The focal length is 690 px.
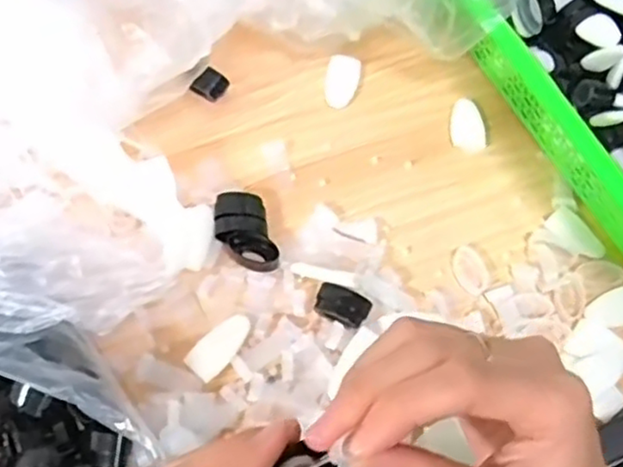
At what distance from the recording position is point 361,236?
1.523ft

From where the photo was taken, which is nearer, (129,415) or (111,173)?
(129,415)

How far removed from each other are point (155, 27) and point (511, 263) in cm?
27.6

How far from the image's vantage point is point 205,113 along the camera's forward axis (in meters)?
0.519

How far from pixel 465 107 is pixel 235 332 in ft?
0.813

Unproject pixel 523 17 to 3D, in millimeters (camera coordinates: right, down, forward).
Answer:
(157, -159, 505)

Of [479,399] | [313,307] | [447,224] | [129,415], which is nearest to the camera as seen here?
[479,399]

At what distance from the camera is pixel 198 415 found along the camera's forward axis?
0.395 m

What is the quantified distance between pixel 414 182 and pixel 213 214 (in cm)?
14.6

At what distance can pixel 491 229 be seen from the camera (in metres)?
0.475

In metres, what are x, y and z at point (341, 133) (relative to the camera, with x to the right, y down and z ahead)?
(0.022, -0.075, 0.514)

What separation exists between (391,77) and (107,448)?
34.3cm

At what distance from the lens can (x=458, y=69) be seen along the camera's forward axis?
548 millimetres

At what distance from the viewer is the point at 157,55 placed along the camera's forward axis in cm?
41.7

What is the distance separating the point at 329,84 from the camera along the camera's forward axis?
52.6cm

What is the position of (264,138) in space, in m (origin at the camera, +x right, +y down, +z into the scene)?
(-0.035, -0.070, 0.508)

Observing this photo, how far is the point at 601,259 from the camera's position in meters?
0.460

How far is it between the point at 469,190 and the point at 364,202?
7.6 cm

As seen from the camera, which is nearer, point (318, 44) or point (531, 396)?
point (531, 396)

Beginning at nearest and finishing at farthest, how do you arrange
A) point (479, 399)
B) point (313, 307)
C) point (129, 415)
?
point (479, 399)
point (129, 415)
point (313, 307)

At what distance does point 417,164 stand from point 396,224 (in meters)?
0.054

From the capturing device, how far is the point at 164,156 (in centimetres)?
48.9
